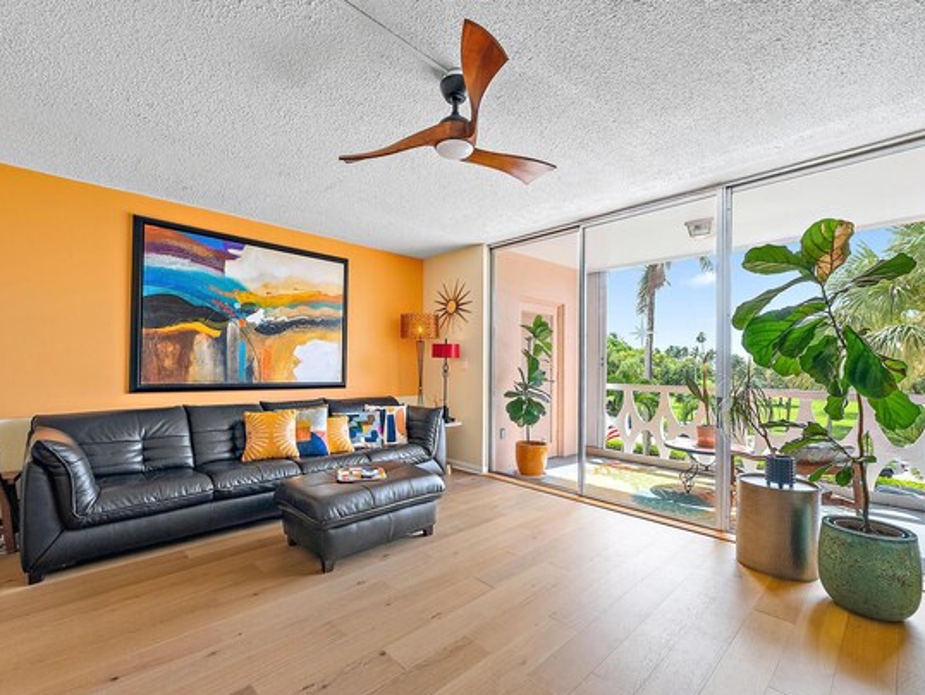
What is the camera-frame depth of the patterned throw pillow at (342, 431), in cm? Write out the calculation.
Edges: (335, 414), (342, 453)
Actual span across the line of sight ≈ 36.7 cm
Apparent span = sqrt((342 - 335)^2 + (453 - 414)^2) = 40 px
Focal length ≈ 430 px
Distance from the camera = focal length * actual span / apparent span = 430 * 36.7 / 40 = 394.5 cm
